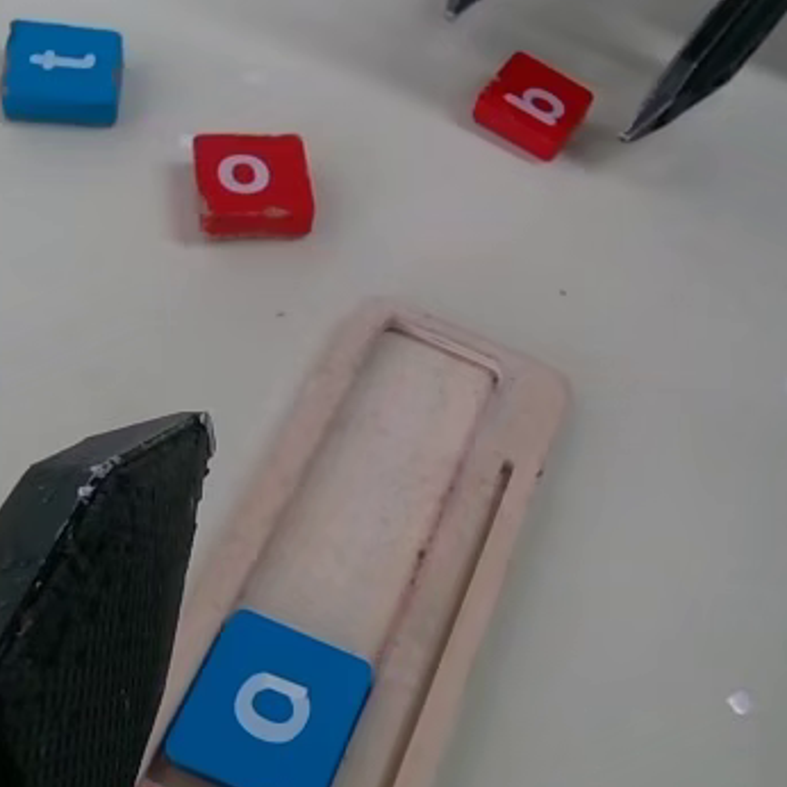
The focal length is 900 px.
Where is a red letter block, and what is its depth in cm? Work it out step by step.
Position in the image: (533, 105)
Edge pixels: (493, 82), (573, 129)
Size in pixels = sqrt((573 - 493)**2 + (129 - 82)**2) = 93 px
Real size ~ 2.9 cm
Distance = focal length * real size / size in pixels = 900 * 2.9 / 93 = 28.1 cm
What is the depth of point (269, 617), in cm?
18.1
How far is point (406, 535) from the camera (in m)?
0.198
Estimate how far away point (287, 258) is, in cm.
23.2
